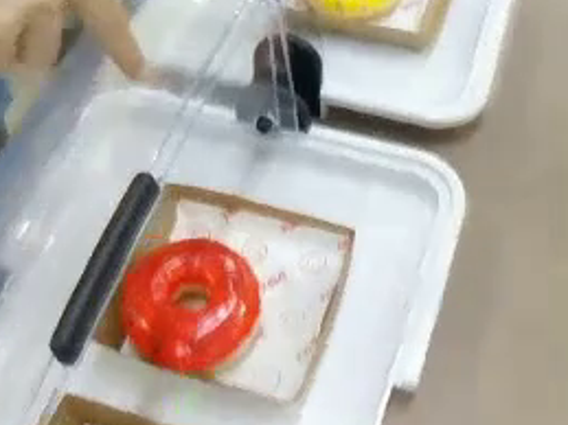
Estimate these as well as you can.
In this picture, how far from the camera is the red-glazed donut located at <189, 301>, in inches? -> 20.1 in
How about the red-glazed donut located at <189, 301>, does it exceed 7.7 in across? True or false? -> false
